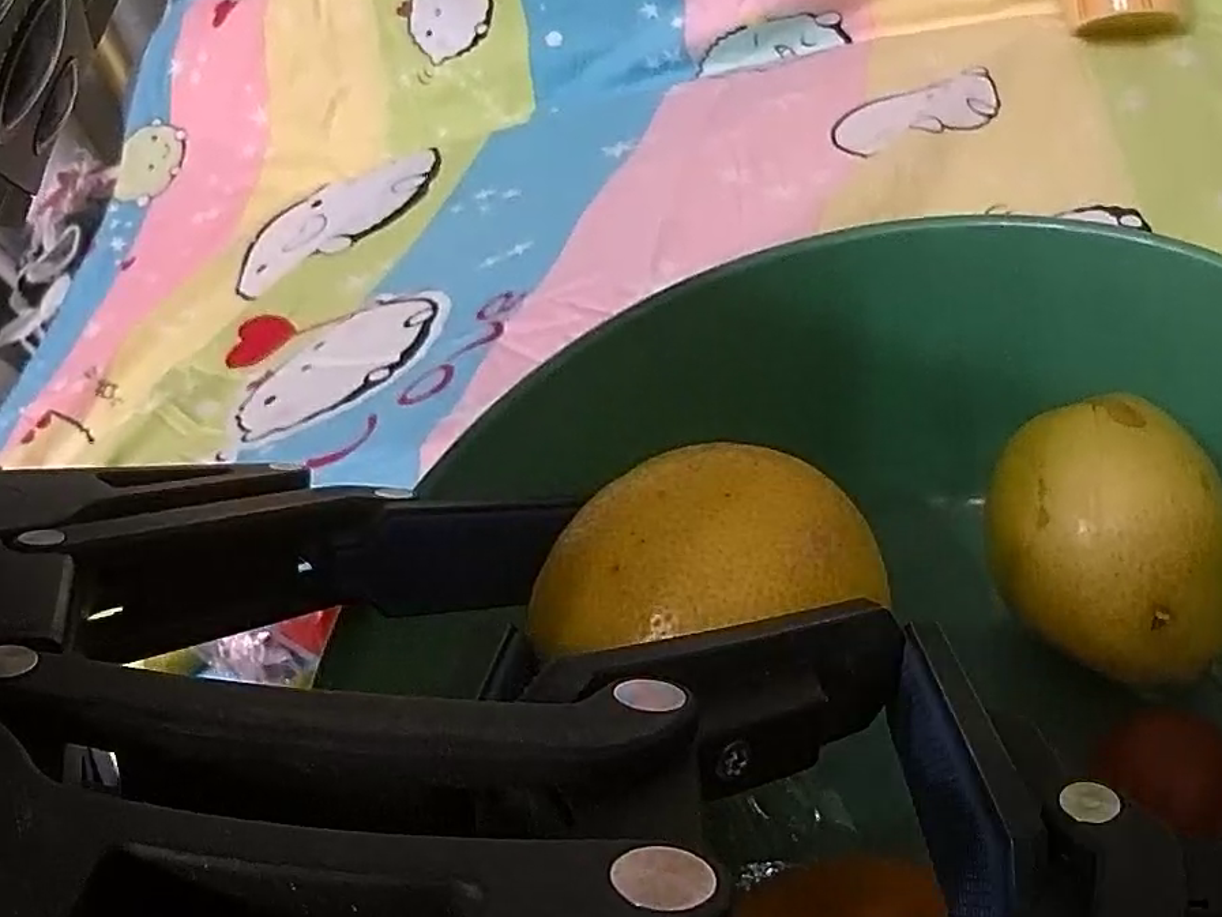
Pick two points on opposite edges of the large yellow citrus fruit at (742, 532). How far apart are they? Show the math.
True size ≈ 4.8 cm
Opposite edges: (544, 564), (862, 513)
Size in the image = √((862 - 544)² + (564 - 513)²) = 322 px
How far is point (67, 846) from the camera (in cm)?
3.6
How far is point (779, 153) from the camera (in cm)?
36.7
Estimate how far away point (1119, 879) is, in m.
0.061
